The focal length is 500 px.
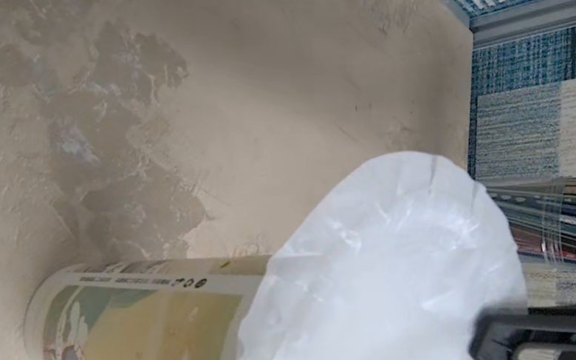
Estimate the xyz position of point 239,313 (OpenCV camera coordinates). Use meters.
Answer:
(-0.013, 0.033, 0.126)

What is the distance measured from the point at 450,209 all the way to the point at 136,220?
19.0cm

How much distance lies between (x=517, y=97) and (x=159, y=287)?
67.2 cm

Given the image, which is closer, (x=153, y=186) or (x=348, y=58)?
(x=153, y=186)

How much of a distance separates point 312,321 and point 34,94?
19.6 cm

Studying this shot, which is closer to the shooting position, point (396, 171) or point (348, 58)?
point (396, 171)

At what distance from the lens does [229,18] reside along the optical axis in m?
0.353

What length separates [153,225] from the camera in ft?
0.960

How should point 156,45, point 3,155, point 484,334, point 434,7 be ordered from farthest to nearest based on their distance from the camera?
point 434,7, point 156,45, point 3,155, point 484,334

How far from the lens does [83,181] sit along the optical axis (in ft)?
0.870

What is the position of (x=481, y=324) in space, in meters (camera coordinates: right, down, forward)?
(0.071, 0.050, 0.176)

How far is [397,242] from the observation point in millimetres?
144

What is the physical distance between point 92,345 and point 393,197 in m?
0.123

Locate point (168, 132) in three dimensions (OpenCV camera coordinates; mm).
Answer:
(-73, -25, 307)

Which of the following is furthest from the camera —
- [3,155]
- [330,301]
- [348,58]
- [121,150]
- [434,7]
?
[434,7]

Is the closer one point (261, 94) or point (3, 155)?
point (3, 155)

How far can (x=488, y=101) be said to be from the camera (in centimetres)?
74.2

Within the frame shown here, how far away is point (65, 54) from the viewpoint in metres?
0.266

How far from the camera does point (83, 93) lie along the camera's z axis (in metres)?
0.271

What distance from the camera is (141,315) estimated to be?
0.166 m

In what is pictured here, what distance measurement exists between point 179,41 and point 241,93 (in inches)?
2.11

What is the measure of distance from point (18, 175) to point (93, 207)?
3.9 centimetres

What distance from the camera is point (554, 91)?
68.7 centimetres
